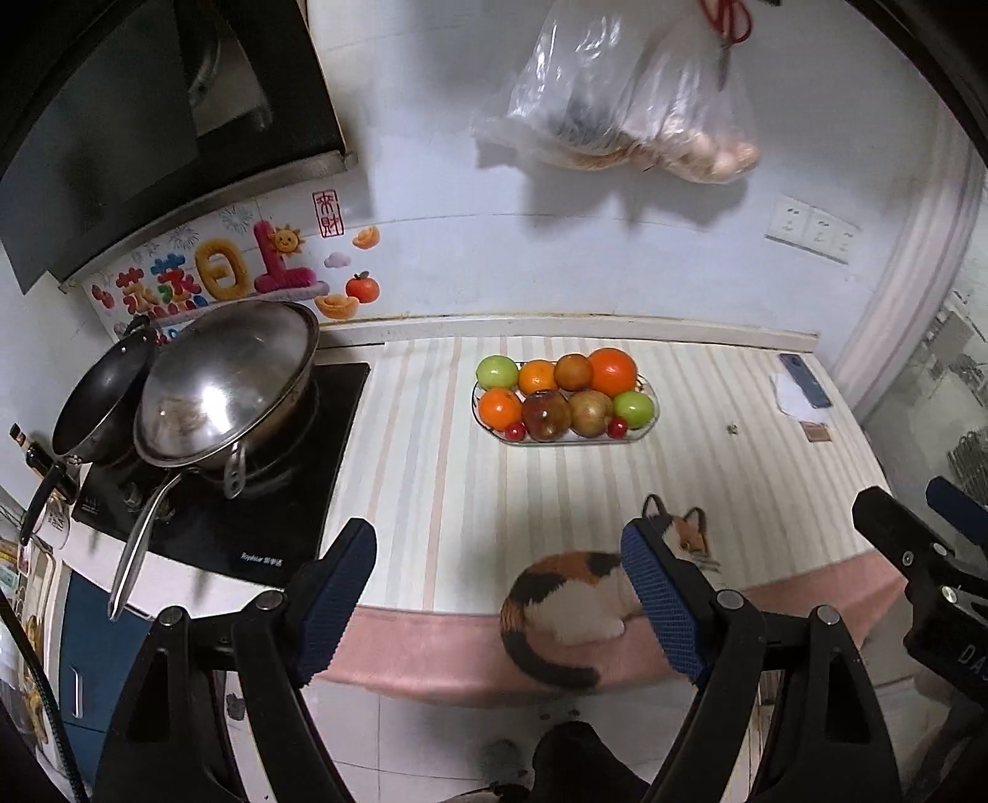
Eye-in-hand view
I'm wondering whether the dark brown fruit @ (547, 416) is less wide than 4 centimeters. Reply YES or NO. NO
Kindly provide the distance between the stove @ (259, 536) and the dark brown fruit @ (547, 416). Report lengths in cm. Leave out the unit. 41.7
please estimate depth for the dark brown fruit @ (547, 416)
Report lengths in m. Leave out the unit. 0.462
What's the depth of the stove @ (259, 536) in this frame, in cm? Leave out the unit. 41.9
